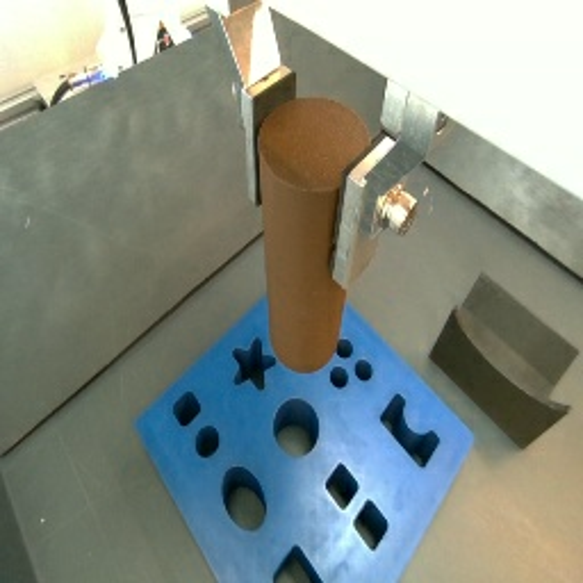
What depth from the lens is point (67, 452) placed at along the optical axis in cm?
36.8

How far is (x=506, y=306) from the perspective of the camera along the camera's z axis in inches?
16.89

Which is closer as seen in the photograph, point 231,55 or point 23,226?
point 231,55

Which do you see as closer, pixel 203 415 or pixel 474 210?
pixel 203 415

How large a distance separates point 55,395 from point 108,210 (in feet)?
0.530

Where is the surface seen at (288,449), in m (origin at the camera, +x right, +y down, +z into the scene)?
(0.004, 0.121, 0.368)

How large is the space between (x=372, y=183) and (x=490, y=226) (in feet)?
1.698

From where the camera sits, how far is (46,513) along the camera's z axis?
340 mm

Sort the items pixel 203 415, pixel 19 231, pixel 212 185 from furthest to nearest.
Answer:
pixel 212 185, pixel 19 231, pixel 203 415

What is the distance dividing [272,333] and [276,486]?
159mm

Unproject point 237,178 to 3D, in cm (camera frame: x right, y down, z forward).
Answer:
(-6.4, -11.8, 48.8)

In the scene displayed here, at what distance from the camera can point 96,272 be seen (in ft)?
1.314

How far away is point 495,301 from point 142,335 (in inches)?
17.09

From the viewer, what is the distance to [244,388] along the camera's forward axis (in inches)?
13.84

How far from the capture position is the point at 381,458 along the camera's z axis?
0.322 meters

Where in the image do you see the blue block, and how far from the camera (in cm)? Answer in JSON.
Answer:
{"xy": [319, 467], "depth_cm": 31.7}

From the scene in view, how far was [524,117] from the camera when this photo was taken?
0.211ft

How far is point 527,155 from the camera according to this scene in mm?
66
